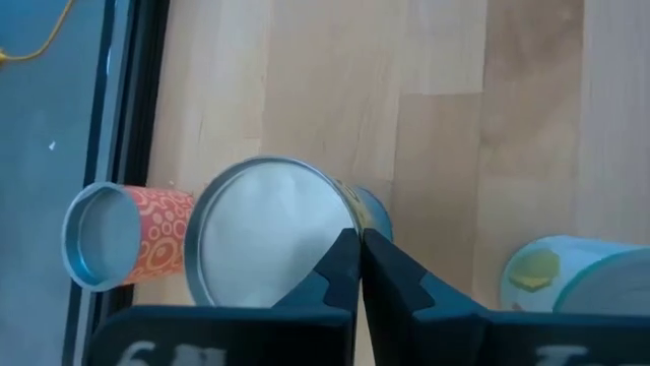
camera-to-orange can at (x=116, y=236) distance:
195mm.
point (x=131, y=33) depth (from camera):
257mm.
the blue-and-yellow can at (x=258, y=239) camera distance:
120mm.
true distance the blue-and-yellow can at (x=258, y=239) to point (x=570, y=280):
104mm.
